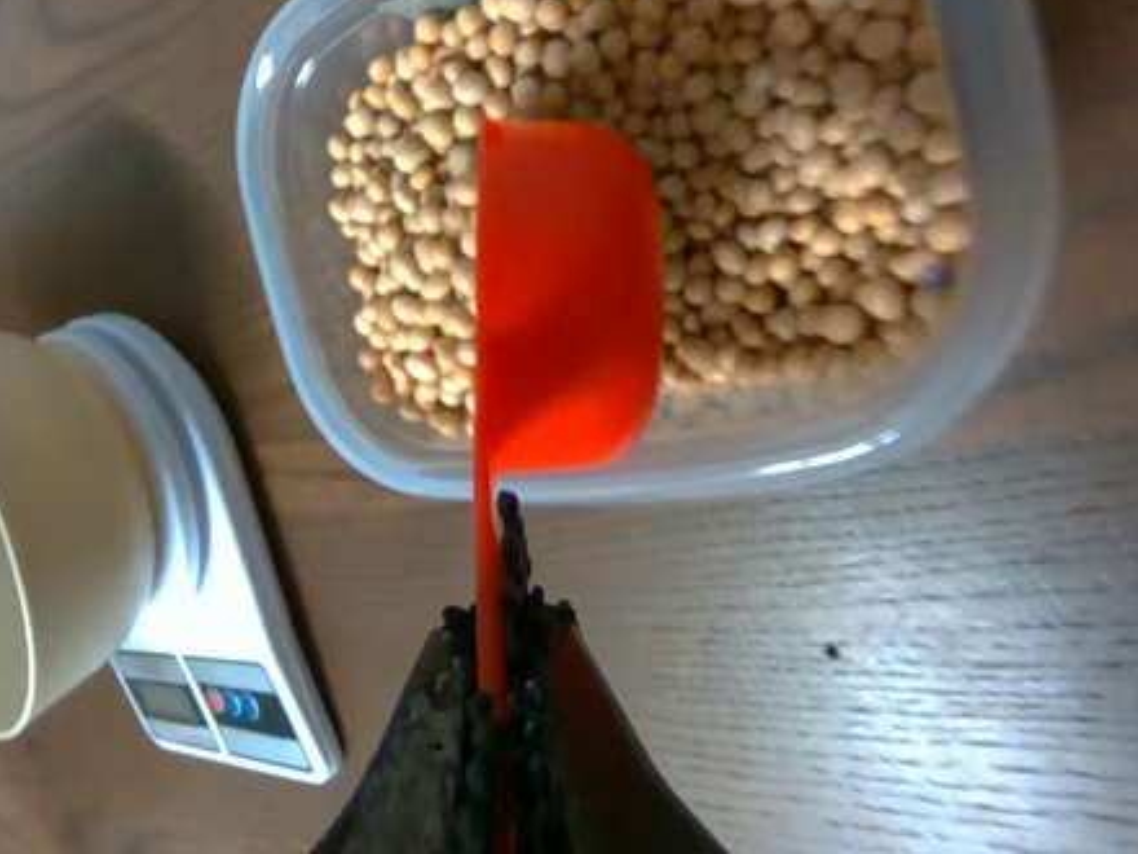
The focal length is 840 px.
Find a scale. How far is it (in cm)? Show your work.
Location: (208, 661)
Opposite edges: (90, 319), (248, 770)
Apparent size = sqrt((248 - 90)^2 + (770 - 319)^2) = 478 px
True size: about 22.0 cm
Distance = focal length * true size / apparent size = 840 * 22.0 / 478 = 38.7 cm
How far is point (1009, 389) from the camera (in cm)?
18.0
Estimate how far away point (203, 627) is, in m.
0.371
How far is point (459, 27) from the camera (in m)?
0.181
